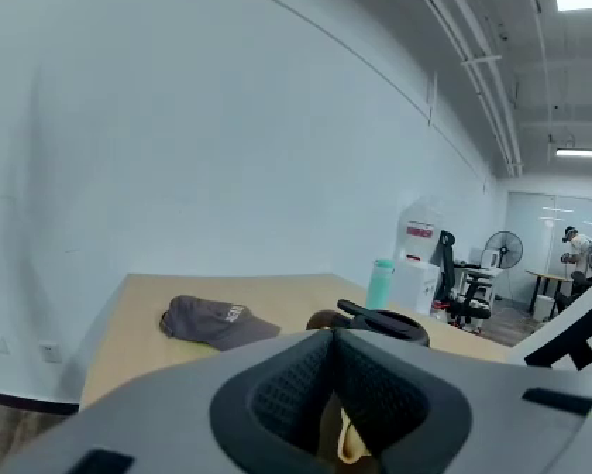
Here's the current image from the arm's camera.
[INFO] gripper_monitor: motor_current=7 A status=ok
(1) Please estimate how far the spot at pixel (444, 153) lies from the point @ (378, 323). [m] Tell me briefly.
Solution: Roughly 2.33 meters.
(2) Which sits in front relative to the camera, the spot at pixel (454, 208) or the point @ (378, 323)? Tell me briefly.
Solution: The point @ (378, 323), by the look of it.
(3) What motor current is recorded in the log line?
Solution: The recorded motor current is 7 A.
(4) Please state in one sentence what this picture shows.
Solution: The picture shows a gripper facing a wooden table with several everyday objects on it, in an office-like room.
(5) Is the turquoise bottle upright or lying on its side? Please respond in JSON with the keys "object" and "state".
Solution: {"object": "turquoise bottle", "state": "upright"}
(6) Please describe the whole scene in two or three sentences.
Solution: A gripper with dark, textured fingers is positioned in front of a light wooden table that holds a grey cap, a turquoise bottle and a dark object with a handle. The table stands beside a plain pale wall. In the background on the right are an office chair, a white water dispenser, a fan and a person wearing a dark cap.
